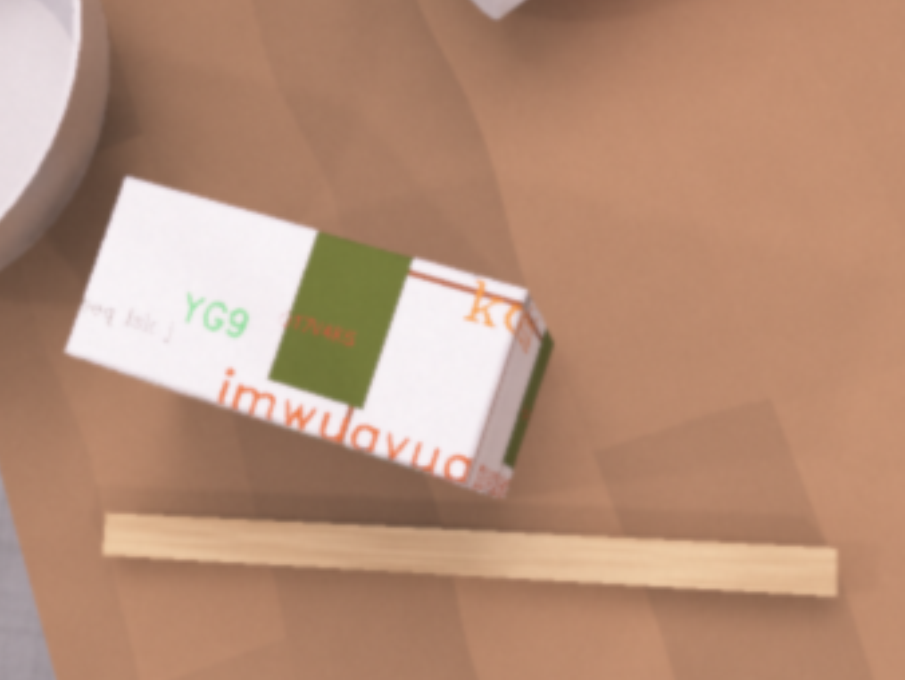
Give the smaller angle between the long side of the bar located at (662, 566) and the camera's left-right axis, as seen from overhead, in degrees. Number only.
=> 3
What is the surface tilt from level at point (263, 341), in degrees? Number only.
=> 0
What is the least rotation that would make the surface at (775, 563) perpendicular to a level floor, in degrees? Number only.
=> 90
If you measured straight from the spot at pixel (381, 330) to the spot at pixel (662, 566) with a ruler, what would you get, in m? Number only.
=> 0.09
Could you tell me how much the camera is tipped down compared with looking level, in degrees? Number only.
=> 75
